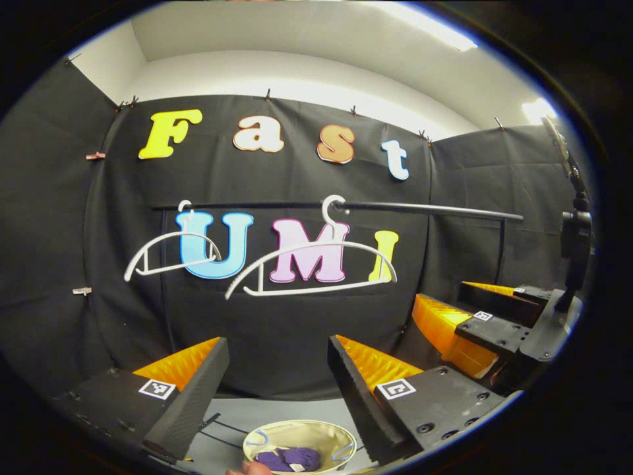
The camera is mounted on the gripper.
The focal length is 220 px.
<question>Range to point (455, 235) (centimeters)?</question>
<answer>97.6 cm</answer>
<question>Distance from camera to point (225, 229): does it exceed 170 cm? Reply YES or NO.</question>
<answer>NO</answer>
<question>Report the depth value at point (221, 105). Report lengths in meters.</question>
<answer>0.802 m</answer>
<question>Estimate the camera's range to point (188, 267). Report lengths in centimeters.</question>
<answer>76.4 cm</answer>
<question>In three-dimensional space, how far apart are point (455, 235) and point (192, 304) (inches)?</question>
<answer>53.9 in</answer>
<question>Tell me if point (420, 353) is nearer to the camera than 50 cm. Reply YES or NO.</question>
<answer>NO</answer>
